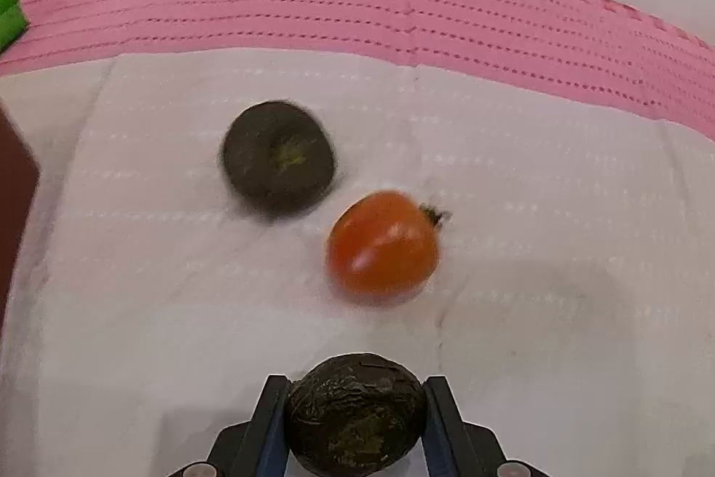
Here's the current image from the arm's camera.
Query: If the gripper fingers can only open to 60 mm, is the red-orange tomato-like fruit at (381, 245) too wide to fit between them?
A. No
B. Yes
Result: A
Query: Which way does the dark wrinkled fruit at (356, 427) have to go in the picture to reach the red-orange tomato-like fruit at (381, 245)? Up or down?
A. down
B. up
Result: B
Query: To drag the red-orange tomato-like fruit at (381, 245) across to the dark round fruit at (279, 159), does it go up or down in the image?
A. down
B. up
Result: B
